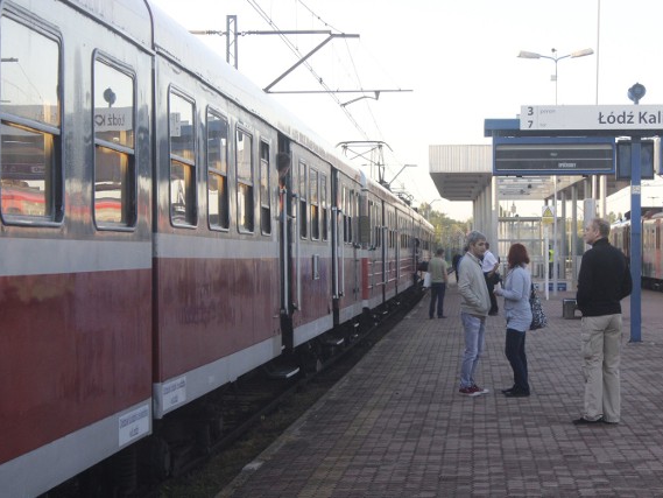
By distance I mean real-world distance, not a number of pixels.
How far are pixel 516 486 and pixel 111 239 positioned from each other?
329 cm

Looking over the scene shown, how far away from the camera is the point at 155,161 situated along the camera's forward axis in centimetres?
707

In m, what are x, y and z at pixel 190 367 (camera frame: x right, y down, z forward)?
(-0.98, 0.82, 7.78)

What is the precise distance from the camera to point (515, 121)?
18.1m

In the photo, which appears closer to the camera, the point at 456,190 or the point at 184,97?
the point at 184,97

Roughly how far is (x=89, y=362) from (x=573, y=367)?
10.6m

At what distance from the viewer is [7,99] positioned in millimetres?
4861

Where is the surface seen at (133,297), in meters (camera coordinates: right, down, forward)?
(-1.15, 0.28, 6.53)

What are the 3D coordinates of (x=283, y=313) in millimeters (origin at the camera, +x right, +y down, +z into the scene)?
(-495, 664, 11651)

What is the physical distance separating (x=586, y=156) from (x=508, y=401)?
22.3ft

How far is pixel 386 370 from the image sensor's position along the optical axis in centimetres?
1532

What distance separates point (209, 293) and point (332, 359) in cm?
908

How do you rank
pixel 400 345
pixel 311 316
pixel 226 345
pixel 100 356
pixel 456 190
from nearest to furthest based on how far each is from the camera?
pixel 100 356, pixel 226 345, pixel 311 316, pixel 400 345, pixel 456 190

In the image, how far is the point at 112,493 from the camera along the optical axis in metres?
7.16

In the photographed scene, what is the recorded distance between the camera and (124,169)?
21.4 feet

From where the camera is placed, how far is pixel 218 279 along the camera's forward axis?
8677 millimetres

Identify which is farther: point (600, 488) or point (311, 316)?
point (311, 316)

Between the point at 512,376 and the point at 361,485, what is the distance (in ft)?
22.9

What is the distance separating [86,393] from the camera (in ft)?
18.7

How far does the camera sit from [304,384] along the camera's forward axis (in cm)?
1458

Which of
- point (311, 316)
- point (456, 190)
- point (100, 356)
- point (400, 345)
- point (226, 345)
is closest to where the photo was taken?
point (100, 356)

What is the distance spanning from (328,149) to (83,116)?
10.1 meters

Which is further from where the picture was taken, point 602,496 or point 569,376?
point 569,376
